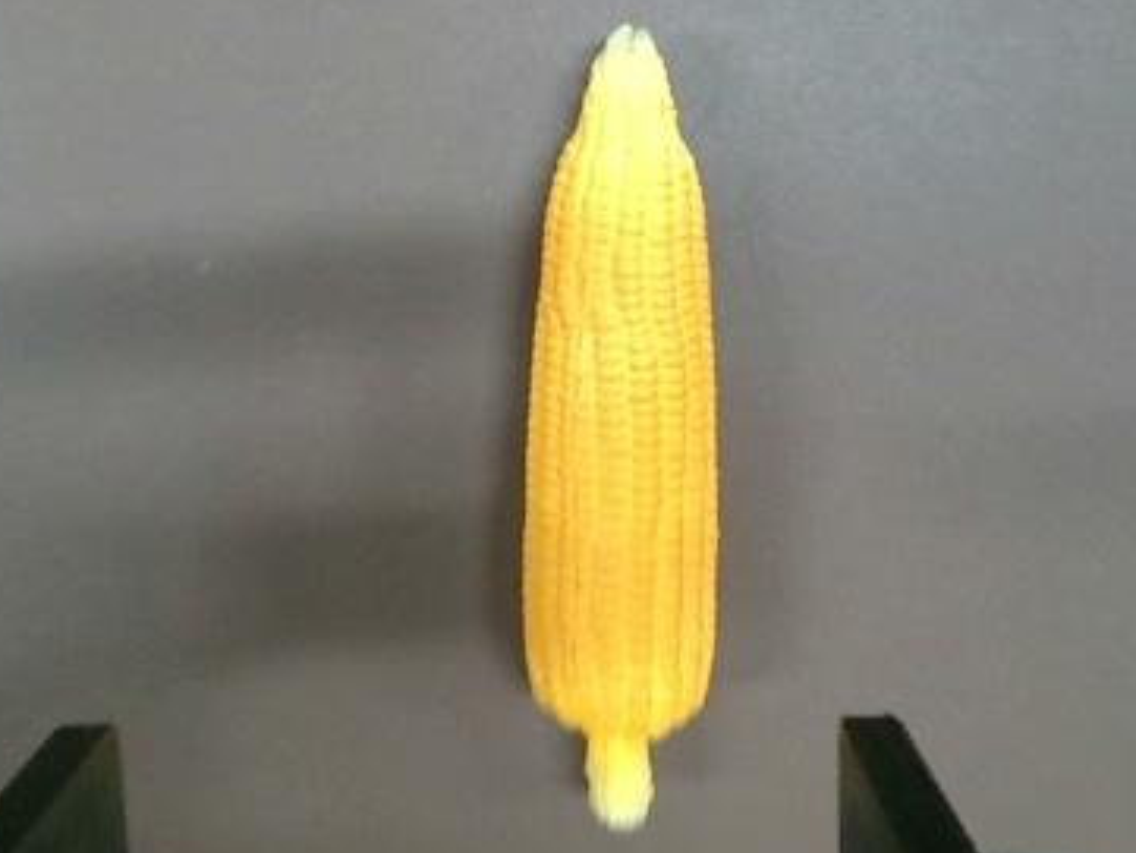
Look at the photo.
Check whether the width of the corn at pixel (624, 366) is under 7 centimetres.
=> yes
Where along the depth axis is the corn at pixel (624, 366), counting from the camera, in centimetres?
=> 28.8 centimetres
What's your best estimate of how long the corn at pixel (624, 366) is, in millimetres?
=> 203 millimetres
